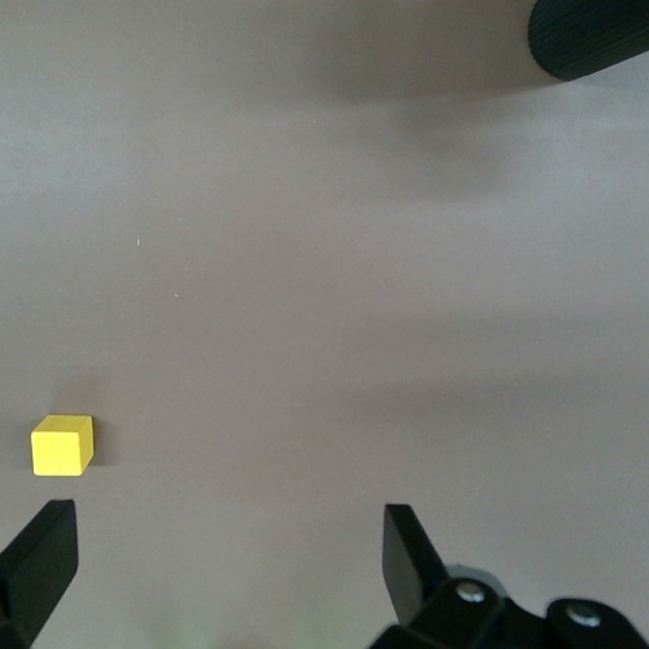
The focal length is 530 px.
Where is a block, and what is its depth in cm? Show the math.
Position in the image: (64, 442)
Edges: (31, 445), (92, 445)
Apparent span = 92 − 31 = 61 px
True span ≈ 6.1 cm
Depth = focal length × true span ÷ apparent span = 530 × 6.1 ÷ 61 = 53.0 cm
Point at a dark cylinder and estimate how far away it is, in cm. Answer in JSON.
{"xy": [578, 37], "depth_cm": 44.4}
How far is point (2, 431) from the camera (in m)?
0.583
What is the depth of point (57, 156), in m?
0.524
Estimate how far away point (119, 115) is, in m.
0.518
